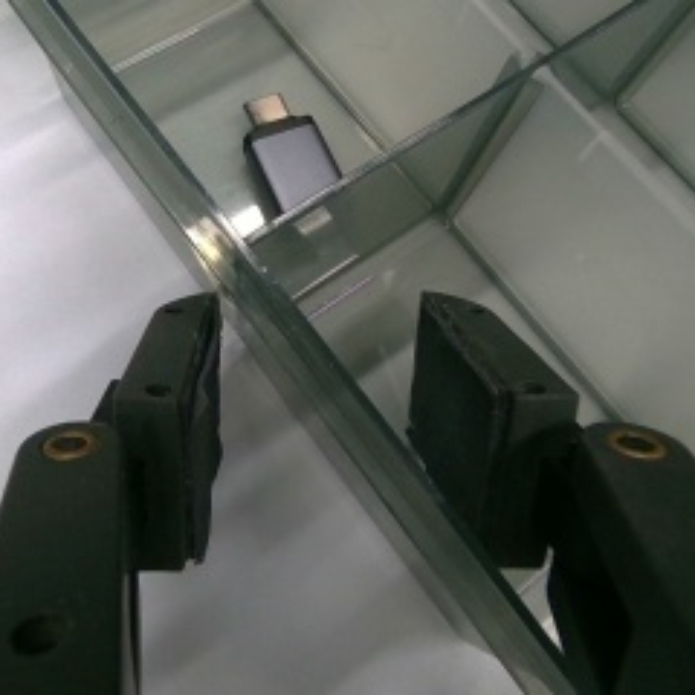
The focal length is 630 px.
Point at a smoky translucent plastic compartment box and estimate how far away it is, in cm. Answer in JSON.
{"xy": [618, 157], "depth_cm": 7.9}
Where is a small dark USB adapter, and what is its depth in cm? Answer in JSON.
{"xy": [293, 166], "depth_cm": 11.4}
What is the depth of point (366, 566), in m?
0.103
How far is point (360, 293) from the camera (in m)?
0.116
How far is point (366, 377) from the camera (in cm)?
11.1
